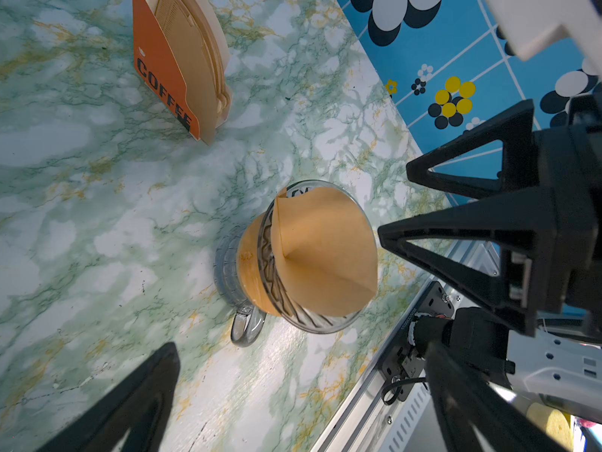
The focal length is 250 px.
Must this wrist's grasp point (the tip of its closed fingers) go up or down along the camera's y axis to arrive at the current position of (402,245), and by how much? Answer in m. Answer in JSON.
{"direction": "up", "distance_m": 0.034}

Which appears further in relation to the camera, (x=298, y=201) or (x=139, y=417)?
(x=298, y=201)

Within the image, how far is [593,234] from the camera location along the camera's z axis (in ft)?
0.269

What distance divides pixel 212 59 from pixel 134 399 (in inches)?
12.52

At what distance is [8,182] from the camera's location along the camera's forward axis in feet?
0.812

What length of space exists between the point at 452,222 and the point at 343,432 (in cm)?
36.7

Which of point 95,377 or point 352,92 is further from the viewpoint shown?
point 352,92

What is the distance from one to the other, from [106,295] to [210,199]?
146mm

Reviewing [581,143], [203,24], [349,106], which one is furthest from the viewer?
[349,106]

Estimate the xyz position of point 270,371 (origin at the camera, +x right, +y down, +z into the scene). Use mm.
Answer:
(-38, 173, 335)

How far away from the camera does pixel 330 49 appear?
471mm

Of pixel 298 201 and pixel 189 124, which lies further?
pixel 189 124

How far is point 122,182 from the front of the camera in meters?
0.291

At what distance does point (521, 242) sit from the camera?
9.9 cm

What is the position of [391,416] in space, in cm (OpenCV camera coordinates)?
(13.5, 26.5, 39.8)

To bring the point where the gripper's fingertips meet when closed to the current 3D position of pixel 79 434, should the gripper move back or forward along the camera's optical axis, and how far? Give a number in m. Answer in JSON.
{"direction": "back", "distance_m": 0.038}

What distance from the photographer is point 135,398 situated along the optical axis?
0.075 m

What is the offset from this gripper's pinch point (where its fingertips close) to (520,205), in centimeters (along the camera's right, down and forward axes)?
(8.6, -5.2, 0.1)

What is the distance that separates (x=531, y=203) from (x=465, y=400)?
70mm

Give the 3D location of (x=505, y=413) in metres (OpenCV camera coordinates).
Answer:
(0.051, 0.044, 0.066)

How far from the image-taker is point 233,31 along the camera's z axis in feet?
1.255

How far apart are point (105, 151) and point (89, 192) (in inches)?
1.85

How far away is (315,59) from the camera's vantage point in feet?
1.480

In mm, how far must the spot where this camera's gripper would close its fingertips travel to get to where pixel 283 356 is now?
275

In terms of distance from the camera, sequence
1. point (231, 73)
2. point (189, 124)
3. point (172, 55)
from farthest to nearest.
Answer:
point (231, 73), point (189, 124), point (172, 55)

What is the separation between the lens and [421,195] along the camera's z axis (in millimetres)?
524

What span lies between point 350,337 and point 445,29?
21.33 inches
